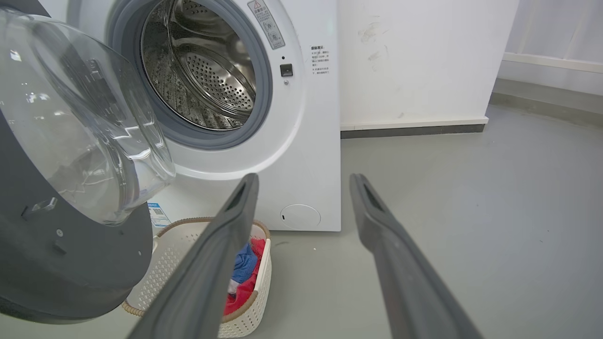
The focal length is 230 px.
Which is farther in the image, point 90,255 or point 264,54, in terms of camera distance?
point 264,54

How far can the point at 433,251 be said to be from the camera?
24.63 inches

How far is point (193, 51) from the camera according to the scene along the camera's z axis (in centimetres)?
79.9

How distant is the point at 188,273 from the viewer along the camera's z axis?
64 mm

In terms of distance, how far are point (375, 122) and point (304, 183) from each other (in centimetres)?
67.0

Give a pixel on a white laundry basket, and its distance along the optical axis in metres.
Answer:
(170,253), 0.607 metres

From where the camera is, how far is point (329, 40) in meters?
0.38

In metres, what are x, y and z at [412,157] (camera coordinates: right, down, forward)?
(0.476, -0.040, 0.972)

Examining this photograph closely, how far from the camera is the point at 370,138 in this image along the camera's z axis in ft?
3.75

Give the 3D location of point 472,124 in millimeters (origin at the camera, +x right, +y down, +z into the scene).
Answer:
(792, -199, 1043)

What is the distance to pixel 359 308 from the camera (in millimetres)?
533

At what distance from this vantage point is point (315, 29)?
0.38 metres

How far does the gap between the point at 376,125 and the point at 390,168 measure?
255 millimetres

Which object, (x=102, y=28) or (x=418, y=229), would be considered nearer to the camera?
(x=102, y=28)

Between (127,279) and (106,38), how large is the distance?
1.505 ft

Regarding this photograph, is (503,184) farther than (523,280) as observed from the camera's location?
Yes

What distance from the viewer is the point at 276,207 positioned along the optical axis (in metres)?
0.64

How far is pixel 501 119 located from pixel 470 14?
60.2 cm
